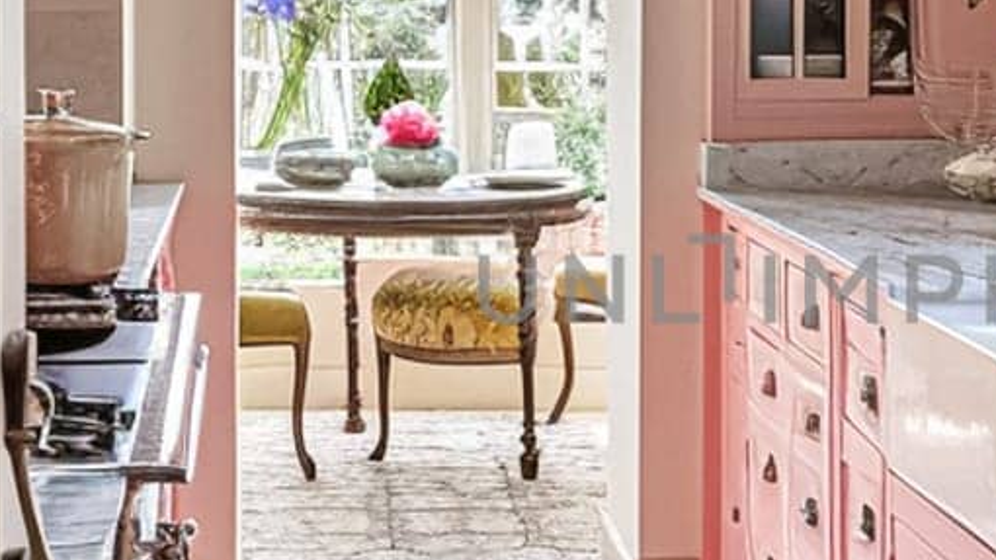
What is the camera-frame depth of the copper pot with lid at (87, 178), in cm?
377.1
